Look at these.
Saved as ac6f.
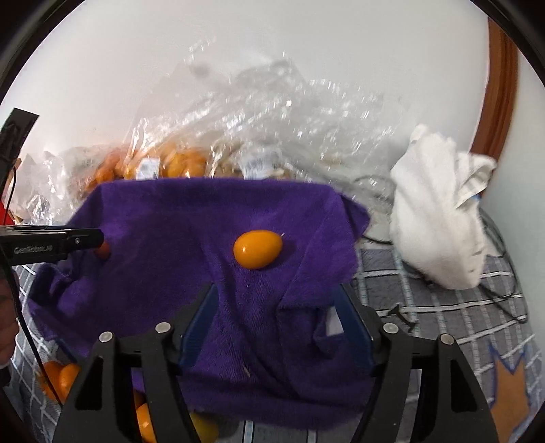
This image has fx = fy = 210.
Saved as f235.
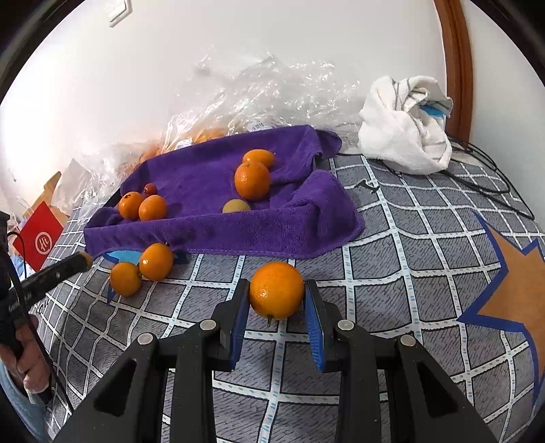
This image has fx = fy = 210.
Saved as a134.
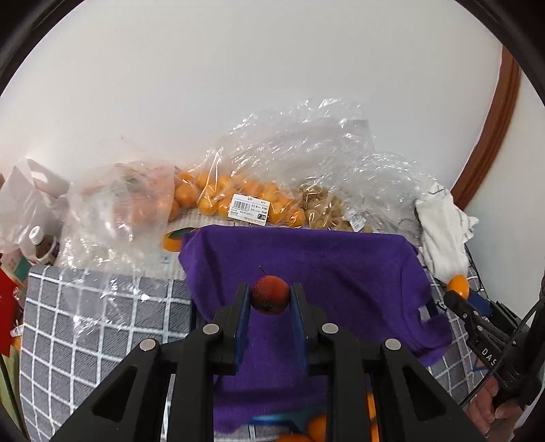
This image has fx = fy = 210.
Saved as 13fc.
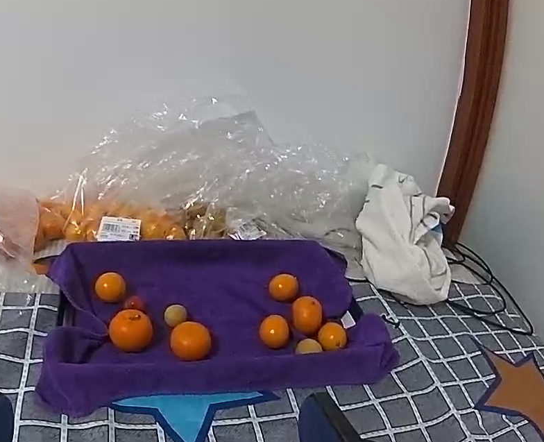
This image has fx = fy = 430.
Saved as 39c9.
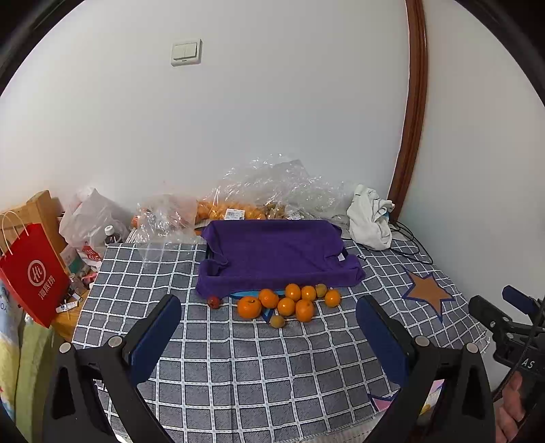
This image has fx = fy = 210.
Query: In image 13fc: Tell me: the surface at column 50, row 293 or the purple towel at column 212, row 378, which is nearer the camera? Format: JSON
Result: {"answer": "purple towel at column 212, row 378"}
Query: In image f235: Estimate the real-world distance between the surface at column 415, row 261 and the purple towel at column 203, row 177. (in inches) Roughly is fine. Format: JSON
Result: {"answer_in": 11}
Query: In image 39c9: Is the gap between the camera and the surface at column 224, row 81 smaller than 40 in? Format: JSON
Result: {"answer": true}
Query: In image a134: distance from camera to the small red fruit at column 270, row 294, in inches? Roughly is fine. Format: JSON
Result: {"answer_in": 4}
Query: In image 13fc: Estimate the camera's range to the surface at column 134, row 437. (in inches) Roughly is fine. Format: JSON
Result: {"answer_in": 12}
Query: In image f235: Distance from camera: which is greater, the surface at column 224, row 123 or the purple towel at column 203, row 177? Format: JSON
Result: {"answer": "surface at column 224, row 123"}
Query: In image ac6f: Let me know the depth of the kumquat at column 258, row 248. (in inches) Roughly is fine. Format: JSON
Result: {"answer_in": 7}
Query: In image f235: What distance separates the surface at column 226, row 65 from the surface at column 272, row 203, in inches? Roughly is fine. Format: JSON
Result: {"answer_in": 15}
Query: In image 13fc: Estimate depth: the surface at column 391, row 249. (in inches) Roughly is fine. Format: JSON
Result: {"answer_in": 22}
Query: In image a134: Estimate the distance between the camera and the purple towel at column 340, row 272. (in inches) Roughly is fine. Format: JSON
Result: {"answer_in": 11}
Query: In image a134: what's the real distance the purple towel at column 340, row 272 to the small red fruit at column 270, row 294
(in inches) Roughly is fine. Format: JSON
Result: {"answer_in": 8}
